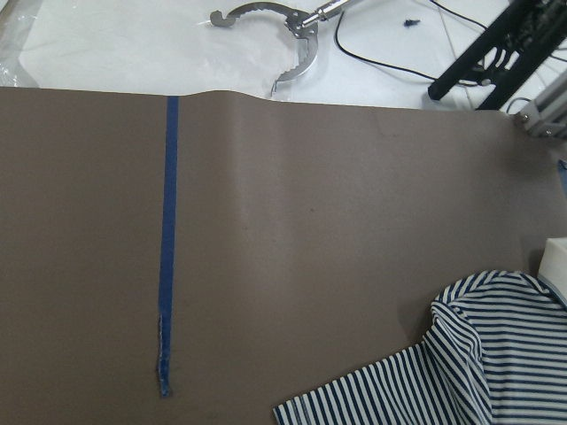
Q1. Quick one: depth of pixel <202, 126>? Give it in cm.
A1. 37.8

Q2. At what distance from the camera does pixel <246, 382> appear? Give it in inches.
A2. 11.6

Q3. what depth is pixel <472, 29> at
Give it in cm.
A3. 69.3

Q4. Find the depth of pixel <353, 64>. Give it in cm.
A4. 60.6

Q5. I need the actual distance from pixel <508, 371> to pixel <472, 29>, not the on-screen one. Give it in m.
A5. 0.583

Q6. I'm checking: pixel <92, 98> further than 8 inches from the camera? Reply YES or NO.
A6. YES

